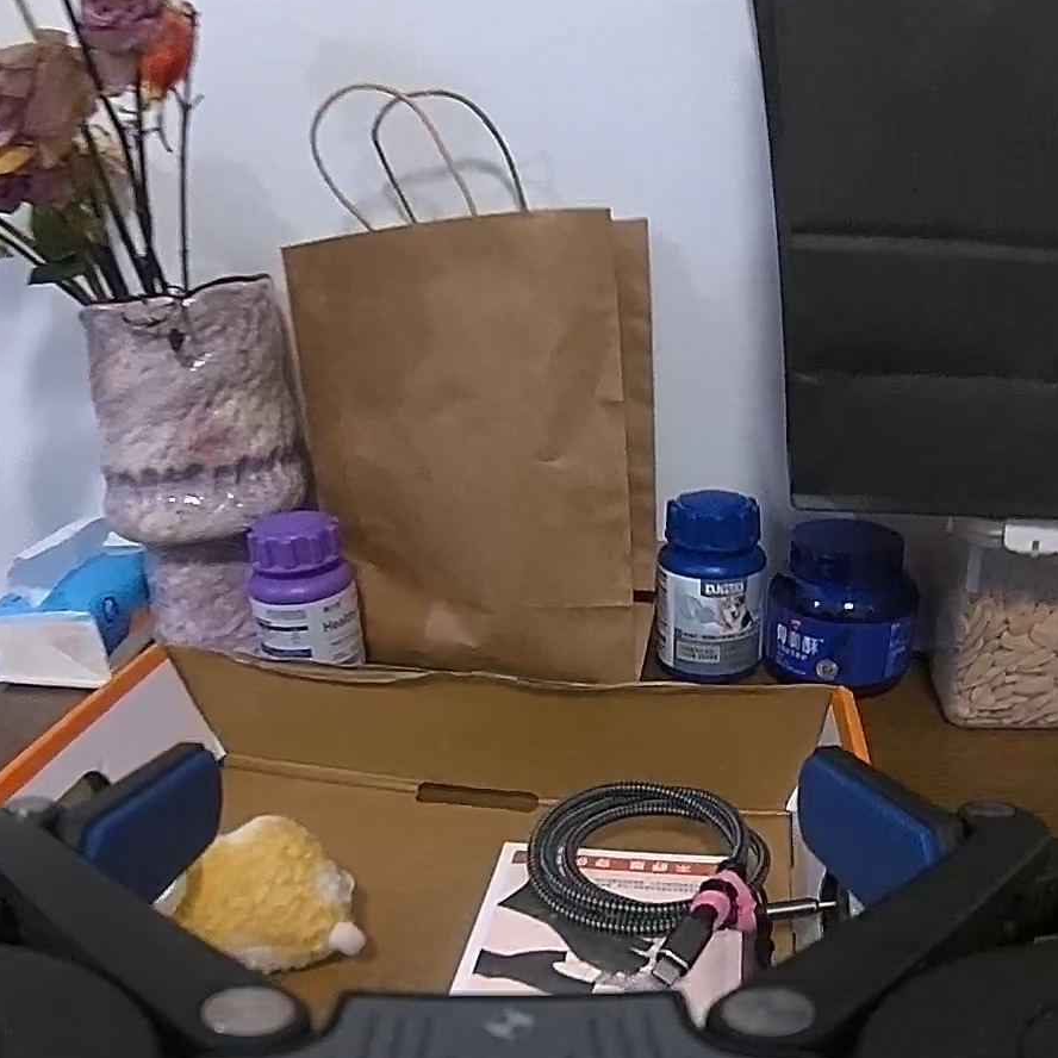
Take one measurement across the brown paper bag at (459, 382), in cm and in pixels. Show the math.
Real size ≈ 20.8 cm
Edge pixels: (301, 385), (650, 380)
Apparent size = √((650 - 301)² + (385 - 380)²) = 349 px
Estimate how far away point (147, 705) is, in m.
0.39
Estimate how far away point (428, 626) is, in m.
0.52
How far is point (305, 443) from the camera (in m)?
0.55
